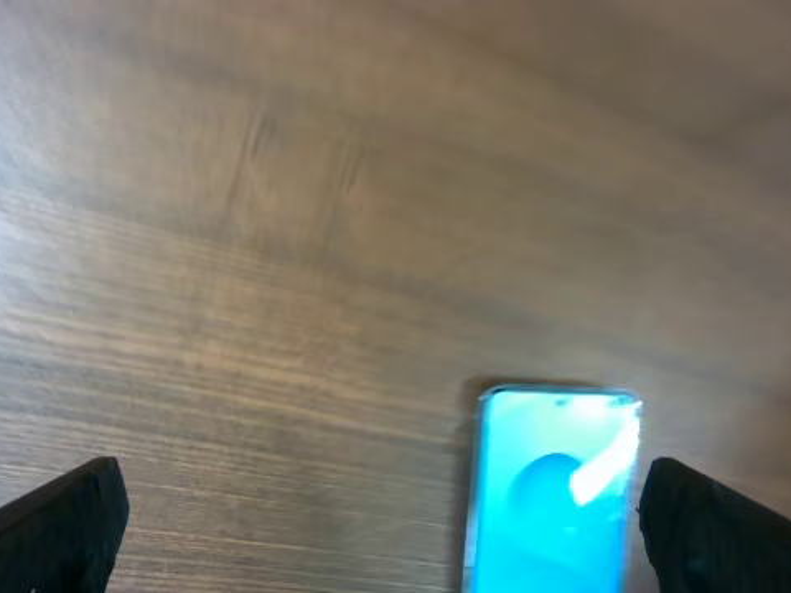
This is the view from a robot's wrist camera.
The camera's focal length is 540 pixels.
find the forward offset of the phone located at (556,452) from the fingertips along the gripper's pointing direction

about 9.2 cm

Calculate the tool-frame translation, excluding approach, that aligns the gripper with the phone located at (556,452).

right 6.7 cm, down 7.5 cm

